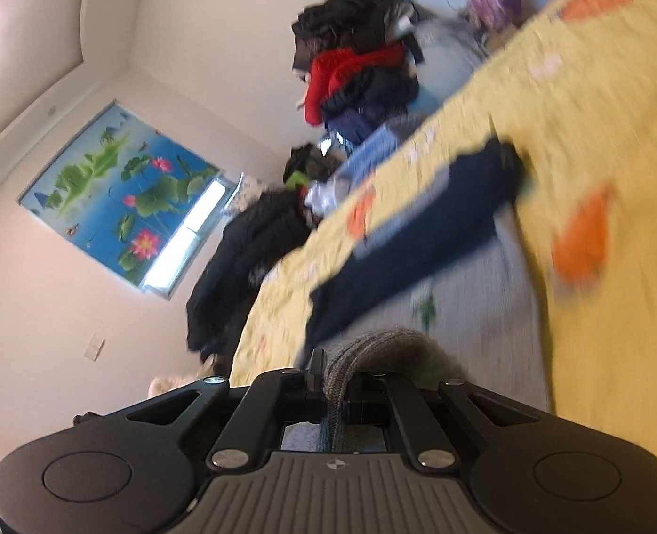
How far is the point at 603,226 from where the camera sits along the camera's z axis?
0.608 feet

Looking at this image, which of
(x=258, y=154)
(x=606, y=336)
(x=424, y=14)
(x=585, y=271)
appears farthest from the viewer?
(x=258, y=154)

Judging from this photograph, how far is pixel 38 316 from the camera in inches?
71.05

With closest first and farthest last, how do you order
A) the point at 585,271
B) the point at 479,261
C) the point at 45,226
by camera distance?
the point at 585,271
the point at 479,261
the point at 45,226

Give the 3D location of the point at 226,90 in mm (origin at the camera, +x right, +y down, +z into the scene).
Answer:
(-907, -1556, 2725)

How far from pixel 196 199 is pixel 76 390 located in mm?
1734

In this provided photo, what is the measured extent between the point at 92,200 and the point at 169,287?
3.122ft

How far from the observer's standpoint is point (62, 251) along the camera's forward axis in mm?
2014

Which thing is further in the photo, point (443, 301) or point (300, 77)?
point (300, 77)

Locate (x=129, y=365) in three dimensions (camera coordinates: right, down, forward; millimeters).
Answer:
(-1367, 663, 2053)

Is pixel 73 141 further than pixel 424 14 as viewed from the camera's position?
Yes

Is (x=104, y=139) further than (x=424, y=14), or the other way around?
(x=104, y=139)

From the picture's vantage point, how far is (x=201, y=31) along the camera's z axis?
89.27 inches

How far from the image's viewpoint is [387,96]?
1.579 meters

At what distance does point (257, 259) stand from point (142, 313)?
1.565 meters

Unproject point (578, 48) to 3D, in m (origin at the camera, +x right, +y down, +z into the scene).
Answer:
(0.316, -0.282, 0.294)

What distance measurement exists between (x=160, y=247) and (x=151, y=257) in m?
0.106

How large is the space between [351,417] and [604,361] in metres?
0.164

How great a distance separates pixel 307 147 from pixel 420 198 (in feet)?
8.460

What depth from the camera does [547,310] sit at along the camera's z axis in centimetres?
20.9

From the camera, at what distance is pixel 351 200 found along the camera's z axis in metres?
0.845

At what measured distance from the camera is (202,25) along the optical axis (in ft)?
7.275

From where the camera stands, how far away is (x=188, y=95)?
2.864m
